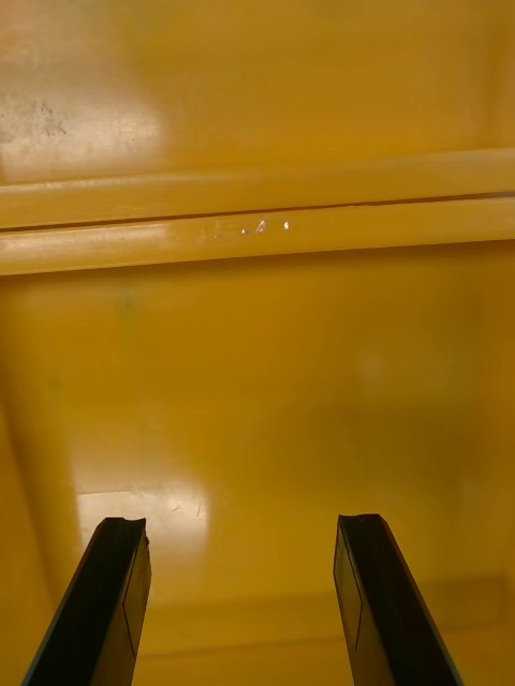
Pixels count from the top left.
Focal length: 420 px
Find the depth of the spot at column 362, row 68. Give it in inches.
7.7 in
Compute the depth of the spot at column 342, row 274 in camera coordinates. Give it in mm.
220 mm
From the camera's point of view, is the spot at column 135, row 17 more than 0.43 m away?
no
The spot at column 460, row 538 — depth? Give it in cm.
27.0 cm
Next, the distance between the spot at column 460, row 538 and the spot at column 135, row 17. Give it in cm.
34.3 cm
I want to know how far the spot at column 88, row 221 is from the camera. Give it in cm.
14.8 cm
